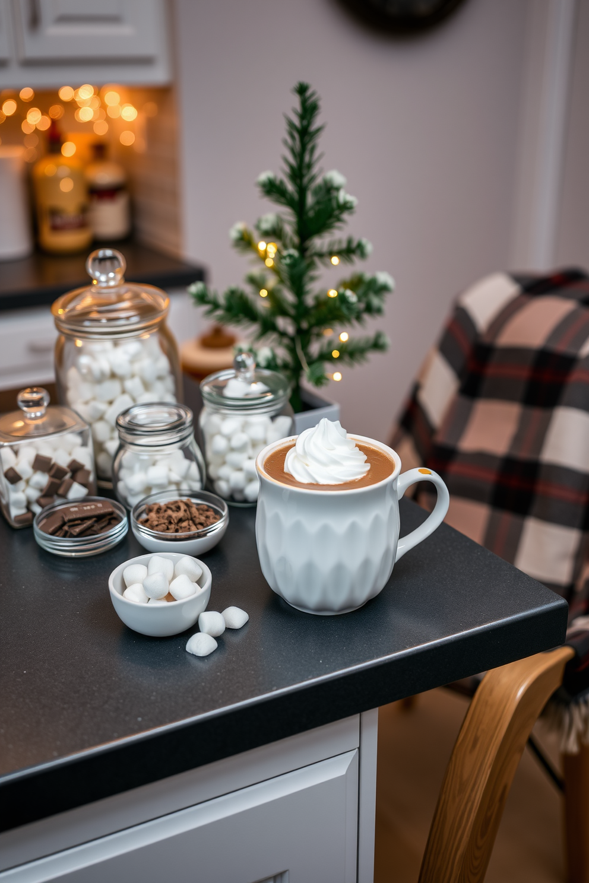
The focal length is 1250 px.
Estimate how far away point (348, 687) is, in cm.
83.1
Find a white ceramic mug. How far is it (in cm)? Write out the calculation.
Location: (335, 535)
Endpoints: (259, 562), (449, 496)
Apparent size = sqrt((449 - 259)**2 + (562 - 496)**2) = 201 px
Actual size ~ 13.7 cm
Depth = focal length * actual size / apparent size = 1250 * 13.7 / 201 = 85.2 cm
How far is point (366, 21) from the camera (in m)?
2.060
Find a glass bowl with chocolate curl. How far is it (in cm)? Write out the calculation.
Location: (179, 521)
Endpoints: (130, 524), (228, 519)
Apparent size = sqrt((228 - 130)**2 + (524 - 519)**2) = 98 px
Actual size ~ 7.3 cm
Depth = focal length * actual size / apparent size = 1250 * 7.3 / 98 = 93.1 cm
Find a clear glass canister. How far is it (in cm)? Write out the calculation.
Location: (113, 351)
Endpoints: (110, 485), (113, 250)
Apparent size = sqrt((113 - 110)**2 + (485 - 250)**2) = 235 px
Actual size ~ 19.6 cm
Depth = focal length * actual size / apparent size = 1250 * 19.6 / 235 = 104.3 cm
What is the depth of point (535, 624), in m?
0.886
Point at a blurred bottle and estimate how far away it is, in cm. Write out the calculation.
Location: (61, 200)
Endpoints: (52, 122), (68, 253)
Apparent size = sqrt((68 - 52)**2 + (253 - 122)**2) = 132 px
Actual size ~ 22.1 cm
Depth = focal length * actual size / apparent size = 1250 * 22.1 / 132 = 209.3 cm
